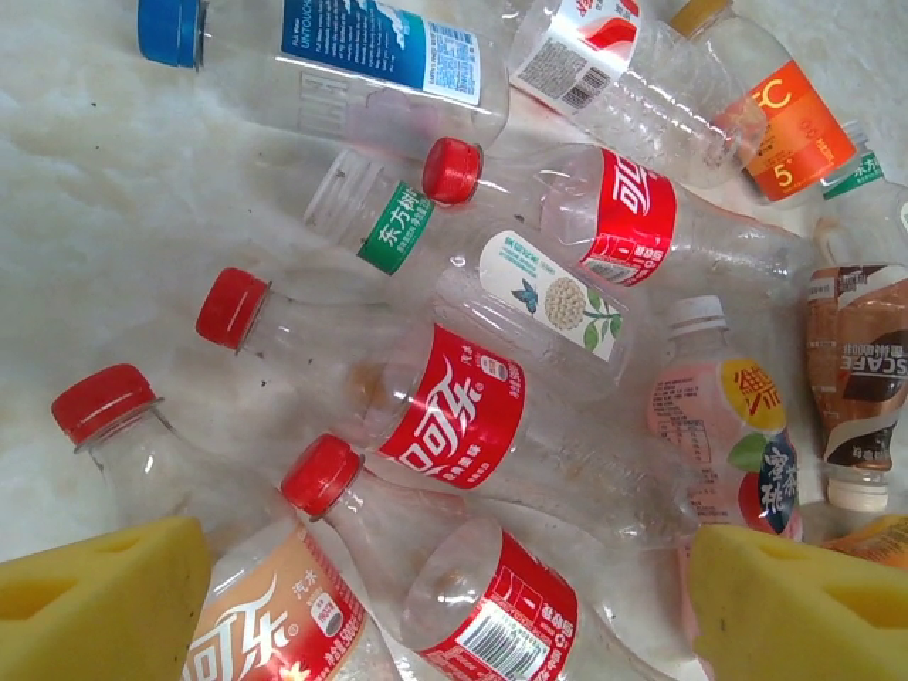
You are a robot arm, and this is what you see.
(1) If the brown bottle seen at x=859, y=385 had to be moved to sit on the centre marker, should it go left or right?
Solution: Left
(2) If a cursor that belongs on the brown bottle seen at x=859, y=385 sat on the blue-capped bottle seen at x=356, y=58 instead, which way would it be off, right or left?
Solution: Left
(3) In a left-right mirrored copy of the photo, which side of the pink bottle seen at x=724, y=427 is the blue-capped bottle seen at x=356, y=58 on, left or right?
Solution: Right
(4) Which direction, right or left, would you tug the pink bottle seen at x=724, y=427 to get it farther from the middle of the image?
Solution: Right
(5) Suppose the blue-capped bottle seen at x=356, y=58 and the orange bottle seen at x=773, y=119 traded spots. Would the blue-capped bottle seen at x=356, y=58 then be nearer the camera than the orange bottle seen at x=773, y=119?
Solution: No
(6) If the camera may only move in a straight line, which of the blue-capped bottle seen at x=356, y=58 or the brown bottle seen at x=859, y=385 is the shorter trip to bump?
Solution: The blue-capped bottle
